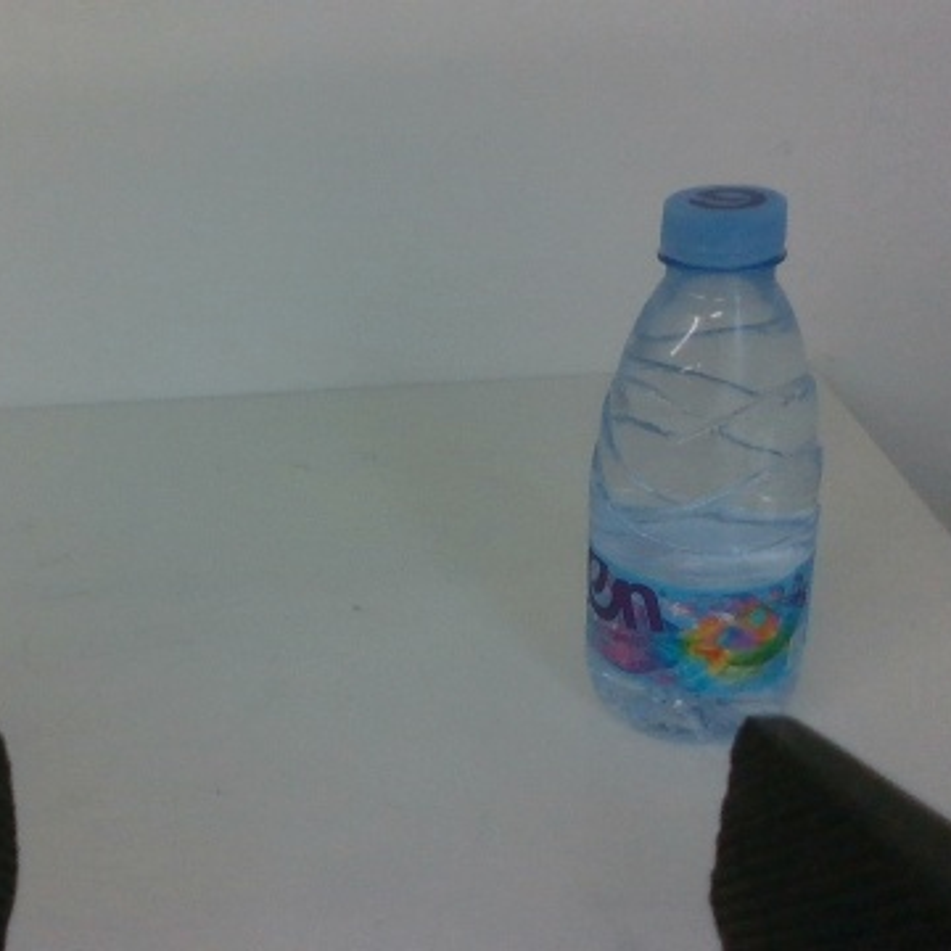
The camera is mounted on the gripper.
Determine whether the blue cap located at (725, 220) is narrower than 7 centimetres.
yes
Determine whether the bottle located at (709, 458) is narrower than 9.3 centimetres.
yes
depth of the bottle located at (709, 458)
33.6 centimetres
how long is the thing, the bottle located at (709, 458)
16.7 centimetres
